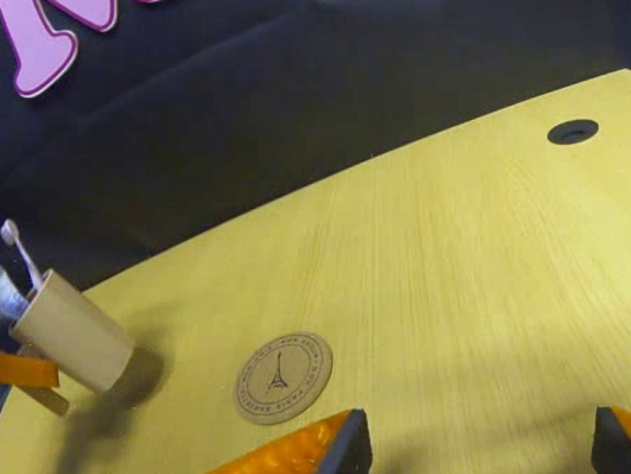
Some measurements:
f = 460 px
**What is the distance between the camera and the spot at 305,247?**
43.5 centimeters

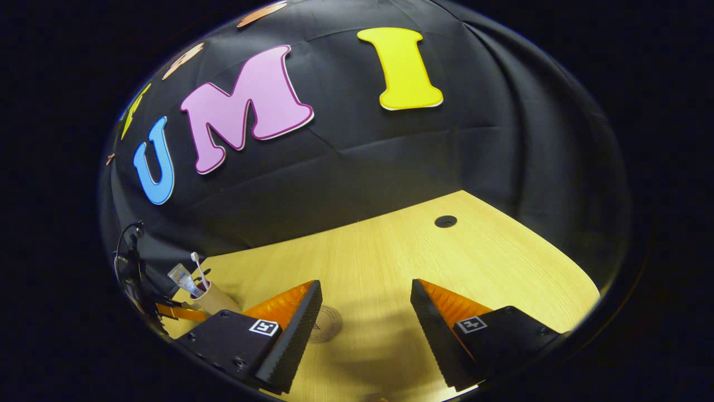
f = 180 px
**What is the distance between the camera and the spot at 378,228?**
44.0 centimeters

